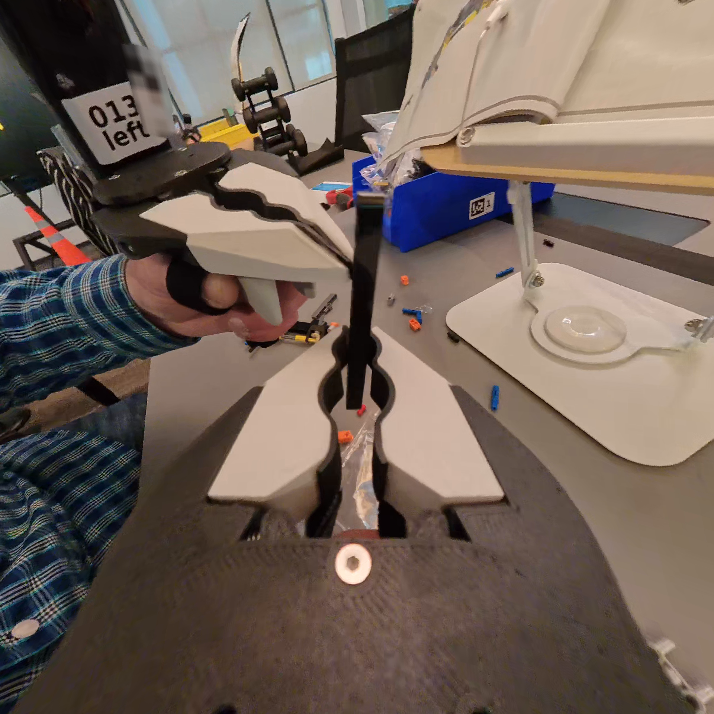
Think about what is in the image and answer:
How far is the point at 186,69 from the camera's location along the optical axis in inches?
143.80

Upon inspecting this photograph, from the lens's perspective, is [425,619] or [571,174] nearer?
[425,619]

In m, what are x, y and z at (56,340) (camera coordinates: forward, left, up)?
(0.225, 0.226, 0.012)

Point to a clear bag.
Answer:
[359,463]

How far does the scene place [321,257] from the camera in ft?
0.343

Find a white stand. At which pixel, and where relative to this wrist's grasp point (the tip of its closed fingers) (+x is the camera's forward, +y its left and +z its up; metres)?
[579,367], offset (0.108, -0.193, -0.024)

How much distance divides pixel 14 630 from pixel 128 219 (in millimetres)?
226

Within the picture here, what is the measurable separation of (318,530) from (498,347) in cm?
23.2

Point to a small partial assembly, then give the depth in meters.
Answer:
(309, 332), 0.375 meters

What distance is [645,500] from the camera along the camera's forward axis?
7.42 inches

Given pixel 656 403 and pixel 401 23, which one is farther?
pixel 401 23

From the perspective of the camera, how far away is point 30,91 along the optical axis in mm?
2274

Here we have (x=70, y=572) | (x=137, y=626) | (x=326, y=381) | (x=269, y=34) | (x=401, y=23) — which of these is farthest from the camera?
(x=269, y=34)

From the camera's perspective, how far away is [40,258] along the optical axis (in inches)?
139.17

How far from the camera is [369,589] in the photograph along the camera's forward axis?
47 millimetres

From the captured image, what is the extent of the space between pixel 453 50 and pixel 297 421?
33.3 centimetres

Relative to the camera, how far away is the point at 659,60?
147mm

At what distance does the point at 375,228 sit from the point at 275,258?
38mm

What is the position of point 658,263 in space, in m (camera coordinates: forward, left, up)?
(0.330, -0.332, 0.103)

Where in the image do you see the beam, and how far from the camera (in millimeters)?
[365,239], 98 millimeters

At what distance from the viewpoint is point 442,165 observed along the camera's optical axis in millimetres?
249
